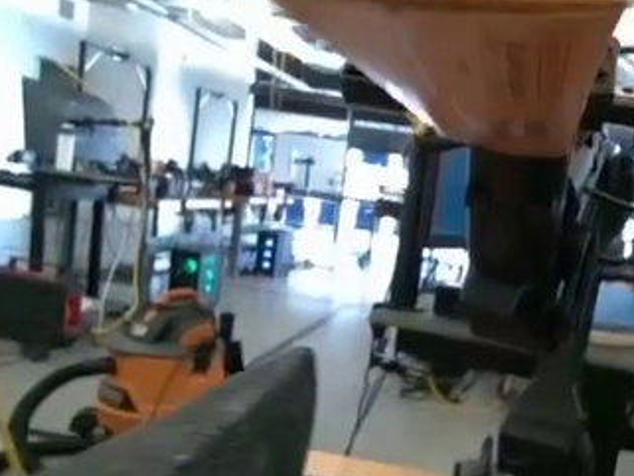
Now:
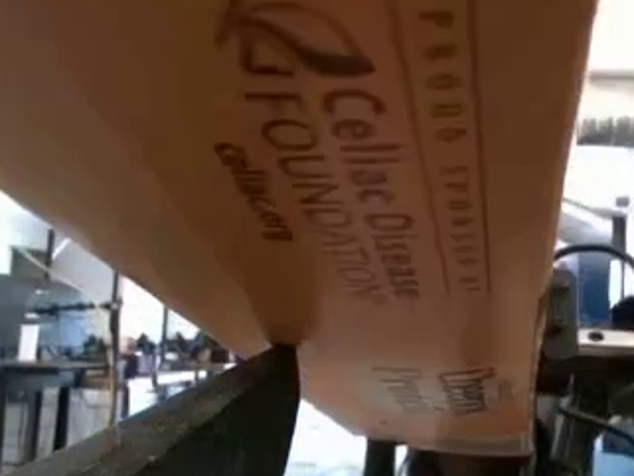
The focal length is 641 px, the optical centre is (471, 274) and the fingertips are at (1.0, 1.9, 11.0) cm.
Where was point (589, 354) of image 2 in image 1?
[622, 104]
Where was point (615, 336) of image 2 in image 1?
out of view
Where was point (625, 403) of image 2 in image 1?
out of view
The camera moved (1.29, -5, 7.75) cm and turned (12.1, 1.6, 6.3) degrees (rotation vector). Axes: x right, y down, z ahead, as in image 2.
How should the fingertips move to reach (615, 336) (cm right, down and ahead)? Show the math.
In image 1: out of view, so can't triangulate
Depth by eye: about 26.4 cm
Right of the camera = (x - centre x) * depth / focal length = (615 - 471) * 26.4 / 641 = 5.9 cm
Down from the camera = (y - centre y) * depth / focal length = (336 - 274) * 26.4 / 641 = 2.6 cm
Offset = (right, down, depth) - fingertips = (5.9, 2.6, 26.4) - (1.0, 1.9, 11.0) = (4.9, 0.7, 15.4) cm
If I closed now, would that point be between the fingertips? no
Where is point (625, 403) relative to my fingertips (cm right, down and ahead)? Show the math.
In image 1: out of view, so can't triangulate
Depth by eye: about 24.4 cm
Right of the camera = (x - centre x) * depth / focal length = (625 - 471) * 24.4 / 641 = 5.9 cm
Down from the camera = (y - centre y) * depth / focal length = (403 - 274) * 24.4 / 641 = 4.9 cm
Offset = (right, down, depth) - fingertips = (5.9, 4.9, 24.4) - (1.0, 1.9, 11.0) = (4.9, 3.0, 13.4) cm
If I closed now, would that point be between the fingertips? no
